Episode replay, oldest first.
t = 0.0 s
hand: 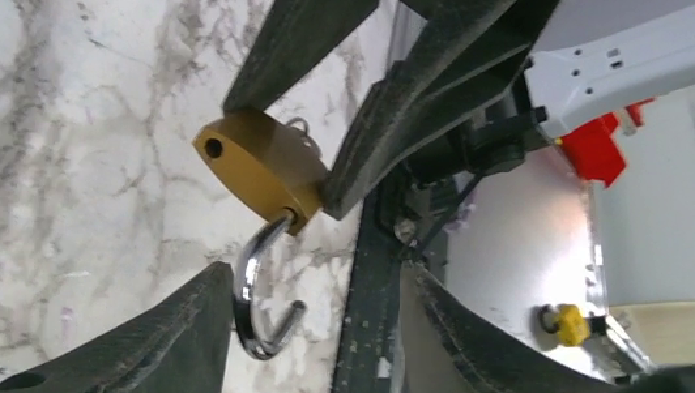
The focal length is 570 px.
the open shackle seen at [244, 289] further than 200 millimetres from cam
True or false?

False.

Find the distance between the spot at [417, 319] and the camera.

112 millimetres.

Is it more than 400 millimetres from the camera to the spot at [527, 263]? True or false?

True.

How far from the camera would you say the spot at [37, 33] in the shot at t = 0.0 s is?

315 millimetres.

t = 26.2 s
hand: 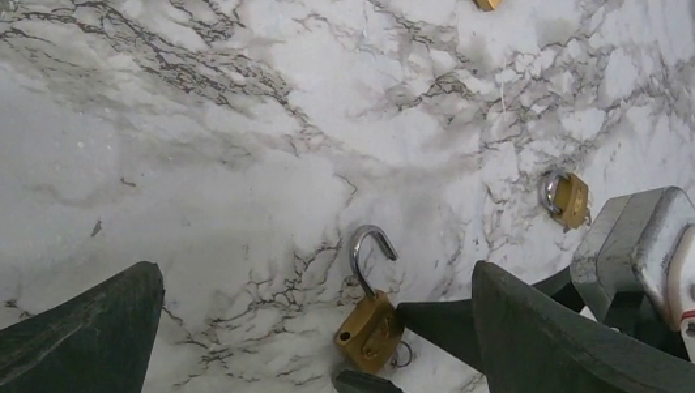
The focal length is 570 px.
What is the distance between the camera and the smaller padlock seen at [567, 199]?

425 millimetres.

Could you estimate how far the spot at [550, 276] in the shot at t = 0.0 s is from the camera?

787 millimetres.

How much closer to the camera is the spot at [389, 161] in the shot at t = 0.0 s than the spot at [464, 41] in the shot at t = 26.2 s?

160 millimetres.

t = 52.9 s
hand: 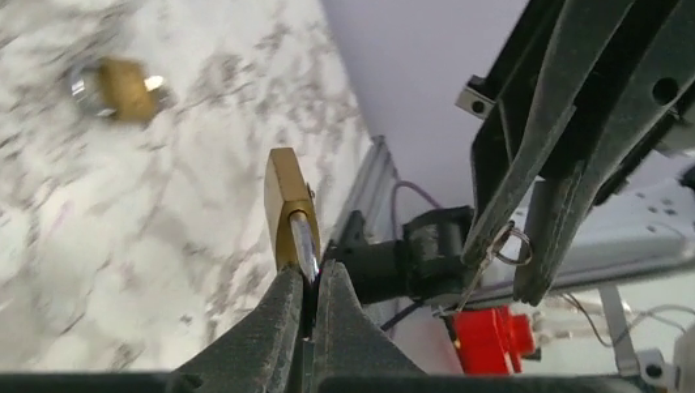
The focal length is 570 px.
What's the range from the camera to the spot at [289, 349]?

90 millimetres.

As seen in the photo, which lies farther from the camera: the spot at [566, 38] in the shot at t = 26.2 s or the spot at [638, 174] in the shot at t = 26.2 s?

The spot at [638, 174] in the shot at t = 26.2 s.

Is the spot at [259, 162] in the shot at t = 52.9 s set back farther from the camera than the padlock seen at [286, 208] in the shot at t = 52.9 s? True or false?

True.

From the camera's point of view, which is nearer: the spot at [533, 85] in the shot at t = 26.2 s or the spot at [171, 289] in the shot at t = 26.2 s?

The spot at [171, 289] in the shot at t = 26.2 s.

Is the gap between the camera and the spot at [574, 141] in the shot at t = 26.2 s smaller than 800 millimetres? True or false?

True.

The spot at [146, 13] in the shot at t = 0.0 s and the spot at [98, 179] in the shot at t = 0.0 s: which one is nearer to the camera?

The spot at [98, 179] in the shot at t = 0.0 s.

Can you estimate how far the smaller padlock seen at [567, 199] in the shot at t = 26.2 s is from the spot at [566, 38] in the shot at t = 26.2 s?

119 millimetres.

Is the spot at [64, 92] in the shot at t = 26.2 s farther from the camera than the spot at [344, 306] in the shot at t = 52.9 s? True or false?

True.

